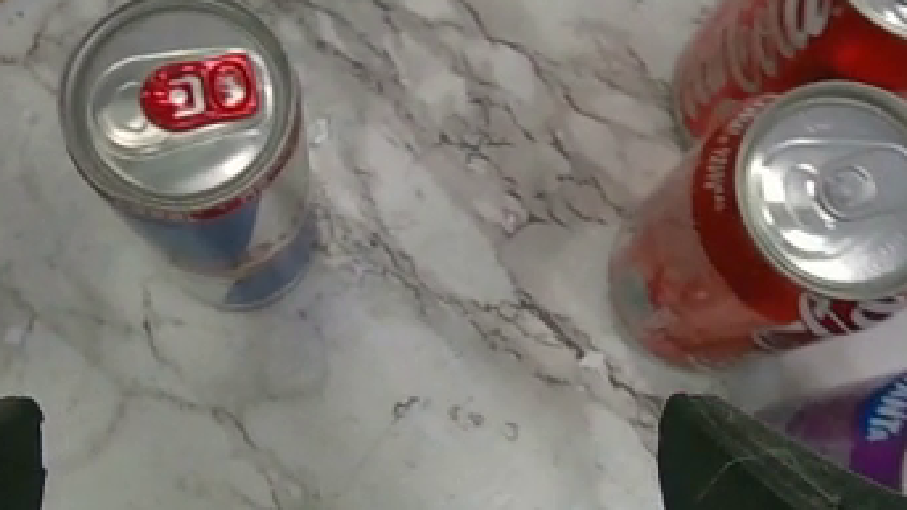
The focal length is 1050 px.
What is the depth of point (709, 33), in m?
0.32
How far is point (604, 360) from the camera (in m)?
0.35
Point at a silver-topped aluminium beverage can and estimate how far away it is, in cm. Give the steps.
Pixel: (178, 96)
Edges: (127, 219), (290, 68)
Size in pixels = sqrt((290 - 127)^2 + (219 - 68)^2) = 222 px
Actual size: about 4.8 cm
Distance from the camera = focal length * actual size / size in pixels = 1050 * 4.8 / 222 = 22.7 cm
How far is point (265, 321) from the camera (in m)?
0.35
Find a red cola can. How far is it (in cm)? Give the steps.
Pixel: (802, 223)
Edges: (750, 101), (808, 342)
Size in pixels = sqrt((808 - 750)^2 + (342 - 101)^2) = 248 px
Actual size: about 6.2 cm
Distance from the camera = focal length * actual size / size in pixels = 1050 * 6.2 / 248 = 26.2 cm
